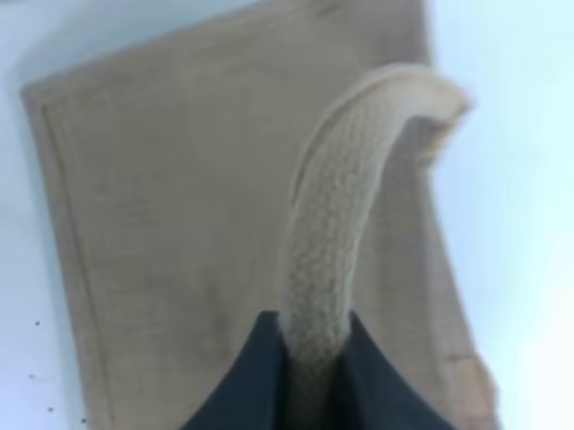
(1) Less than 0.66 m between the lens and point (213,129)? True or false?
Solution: true
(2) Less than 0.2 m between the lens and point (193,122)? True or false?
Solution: false
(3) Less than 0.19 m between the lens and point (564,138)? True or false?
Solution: false
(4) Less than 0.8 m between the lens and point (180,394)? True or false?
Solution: true
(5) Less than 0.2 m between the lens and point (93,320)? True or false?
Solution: false
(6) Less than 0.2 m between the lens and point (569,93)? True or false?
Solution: false
